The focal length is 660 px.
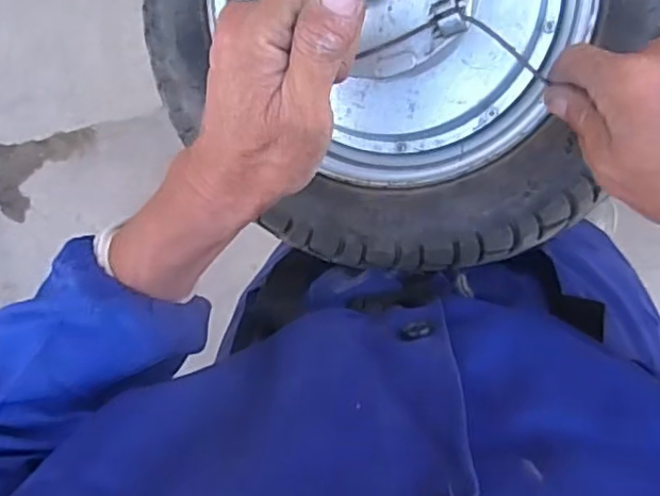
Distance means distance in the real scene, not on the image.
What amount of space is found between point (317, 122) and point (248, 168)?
0.043 metres

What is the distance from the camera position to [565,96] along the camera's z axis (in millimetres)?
353

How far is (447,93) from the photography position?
16.96 inches

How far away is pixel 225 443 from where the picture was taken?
0.312 metres

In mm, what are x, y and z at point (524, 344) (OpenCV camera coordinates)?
(97, 45, 329)

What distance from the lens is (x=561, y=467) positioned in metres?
0.268

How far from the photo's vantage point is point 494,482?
0.253 m

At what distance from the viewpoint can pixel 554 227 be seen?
428 mm

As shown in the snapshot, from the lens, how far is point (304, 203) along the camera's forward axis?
0.474 m

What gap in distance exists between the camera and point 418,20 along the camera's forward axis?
0.383m

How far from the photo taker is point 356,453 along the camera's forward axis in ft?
0.904

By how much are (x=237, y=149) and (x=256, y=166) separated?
0.012m

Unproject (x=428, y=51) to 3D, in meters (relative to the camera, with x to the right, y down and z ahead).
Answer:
(0.061, -0.122, 0.390)

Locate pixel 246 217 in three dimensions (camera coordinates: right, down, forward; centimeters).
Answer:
(-4.1, -1.8, 33.9)
